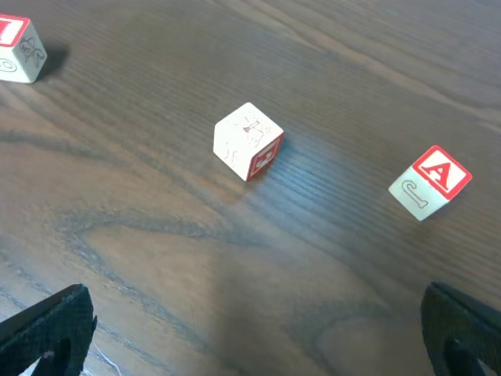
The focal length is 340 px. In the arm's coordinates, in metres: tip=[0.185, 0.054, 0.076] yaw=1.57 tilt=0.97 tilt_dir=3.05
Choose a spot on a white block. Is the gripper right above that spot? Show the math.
White block: pixel (248, 141)
Where the gripper would land: (228, 344)
Offset right in the picture ~ 0.005 m
Offset up in the picture ~ 0.104 m
Picture right, in the arm's axes = (cos(yaw), sin(yaw)) = (cos(1.57), sin(1.57)) = (0.001, 1.000)
Picture up, in the arm's axes = (-sin(yaw), cos(yaw)) = (-1.000, 0.001)
Move = offset right * picture right + offset up * picture up = 0.005 * (0.001, 1.000) + 0.104 * (-1.000, 0.001) = (-0.104, 0.005) m
New position = tip + move = (0.185, 0.054) + (-0.104, 0.005) = (0.081, 0.059) m
Length of the move = sqrt((-0.104)**2 + 0.005**2) = 0.104 m
Lined up (within 0.02 m)? 0.104 >= 0.02, so no
